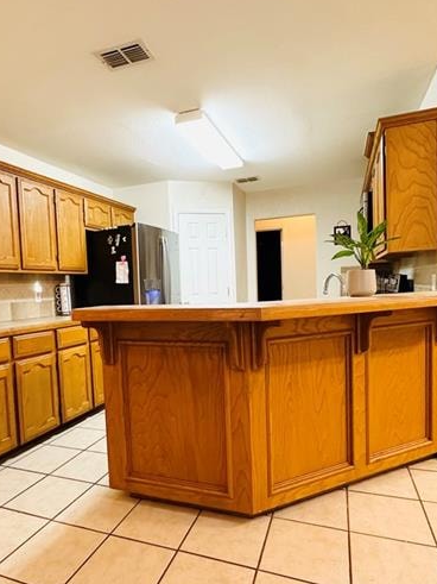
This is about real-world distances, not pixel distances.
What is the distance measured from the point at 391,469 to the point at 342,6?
2493 millimetres

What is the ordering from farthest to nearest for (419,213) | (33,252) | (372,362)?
(33,252) → (419,213) → (372,362)

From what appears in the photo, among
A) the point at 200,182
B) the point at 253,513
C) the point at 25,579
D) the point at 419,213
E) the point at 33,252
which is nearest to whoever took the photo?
the point at 25,579

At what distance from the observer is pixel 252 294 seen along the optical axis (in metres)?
5.79

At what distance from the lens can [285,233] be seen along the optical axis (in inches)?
318

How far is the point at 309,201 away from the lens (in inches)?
220

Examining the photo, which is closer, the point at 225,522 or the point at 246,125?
the point at 225,522

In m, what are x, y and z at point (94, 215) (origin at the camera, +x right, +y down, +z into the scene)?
(-1.34, -0.80, 4.02)

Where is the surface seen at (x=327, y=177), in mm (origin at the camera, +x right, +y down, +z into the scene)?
(1439, -1509, 5244)

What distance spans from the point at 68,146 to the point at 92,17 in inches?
72.5

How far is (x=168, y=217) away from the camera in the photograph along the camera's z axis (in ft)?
15.9

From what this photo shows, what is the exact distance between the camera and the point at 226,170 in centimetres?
459

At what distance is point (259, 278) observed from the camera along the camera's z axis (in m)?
6.79

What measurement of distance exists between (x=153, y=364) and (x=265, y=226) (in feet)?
19.1

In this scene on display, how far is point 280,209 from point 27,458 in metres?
4.53

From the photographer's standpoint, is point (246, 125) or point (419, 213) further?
point (246, 125)

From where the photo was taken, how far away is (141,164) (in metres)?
4.20

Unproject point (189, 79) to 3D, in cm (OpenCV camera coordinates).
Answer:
(-20, -140, 257)

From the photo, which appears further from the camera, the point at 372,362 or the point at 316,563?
the point at 372,362

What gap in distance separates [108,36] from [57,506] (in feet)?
8.31

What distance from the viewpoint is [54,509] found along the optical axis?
6.23 ft

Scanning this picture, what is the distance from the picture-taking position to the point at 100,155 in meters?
3.84

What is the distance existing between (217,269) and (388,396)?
3.26 metres
